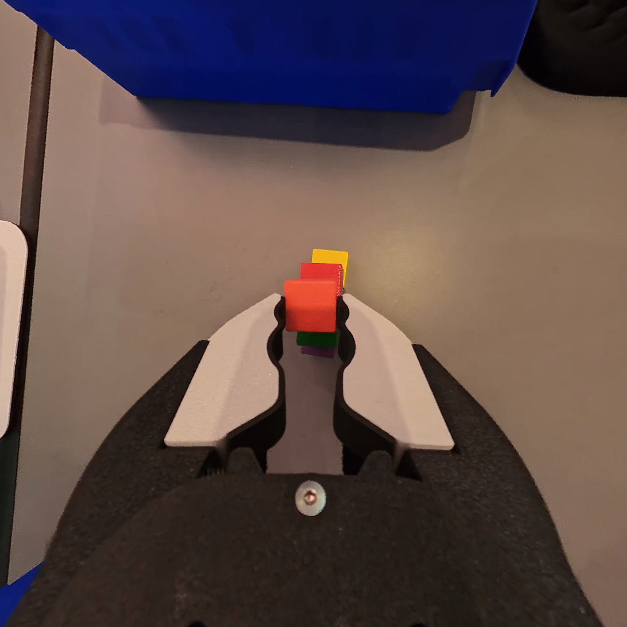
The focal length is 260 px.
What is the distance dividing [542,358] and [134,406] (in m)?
0.240

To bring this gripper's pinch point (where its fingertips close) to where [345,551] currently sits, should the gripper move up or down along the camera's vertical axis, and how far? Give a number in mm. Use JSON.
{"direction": "down", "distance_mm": 47}

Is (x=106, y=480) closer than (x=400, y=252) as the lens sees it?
Yes

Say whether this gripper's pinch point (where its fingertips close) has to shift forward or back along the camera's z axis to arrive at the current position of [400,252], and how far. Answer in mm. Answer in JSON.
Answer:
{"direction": "forward", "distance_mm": 56}

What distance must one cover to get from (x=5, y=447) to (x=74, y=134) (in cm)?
32.1

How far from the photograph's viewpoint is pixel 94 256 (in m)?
0.246

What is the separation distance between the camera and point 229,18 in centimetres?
13.8

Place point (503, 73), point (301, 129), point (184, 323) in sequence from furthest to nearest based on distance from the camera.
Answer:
point (184, 323)
point (301, 129)
point (503, 73)

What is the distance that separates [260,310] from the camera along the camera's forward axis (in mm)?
112

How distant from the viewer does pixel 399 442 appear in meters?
0.063

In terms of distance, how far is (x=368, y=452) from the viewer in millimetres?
70

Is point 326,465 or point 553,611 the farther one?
point 326,465

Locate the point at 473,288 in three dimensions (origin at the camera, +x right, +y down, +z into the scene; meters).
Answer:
(0.117, -0.018, 0.193)

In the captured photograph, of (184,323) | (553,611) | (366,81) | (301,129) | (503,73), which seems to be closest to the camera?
(553,611)

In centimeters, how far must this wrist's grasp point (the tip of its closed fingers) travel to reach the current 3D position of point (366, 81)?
14.8

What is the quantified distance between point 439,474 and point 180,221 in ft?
0.829

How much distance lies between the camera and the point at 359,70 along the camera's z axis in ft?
0.526

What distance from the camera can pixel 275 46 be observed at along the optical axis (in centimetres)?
15.2

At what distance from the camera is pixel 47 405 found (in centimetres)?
26.1

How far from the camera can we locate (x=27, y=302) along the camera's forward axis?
0.858 feet

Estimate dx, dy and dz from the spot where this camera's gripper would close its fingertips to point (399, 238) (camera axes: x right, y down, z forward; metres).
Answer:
(0.067, -0.049, 0.056)

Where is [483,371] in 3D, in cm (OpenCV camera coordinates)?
(12.5, 4.3, 19.3)

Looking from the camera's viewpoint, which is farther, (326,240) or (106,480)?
(326,240)

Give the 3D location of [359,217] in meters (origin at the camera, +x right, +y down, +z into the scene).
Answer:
(0.036, -0.075, 0.205)

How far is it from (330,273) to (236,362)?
91mm

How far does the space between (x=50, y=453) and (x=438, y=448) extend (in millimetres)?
370

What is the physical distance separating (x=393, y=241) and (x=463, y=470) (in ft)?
0.563
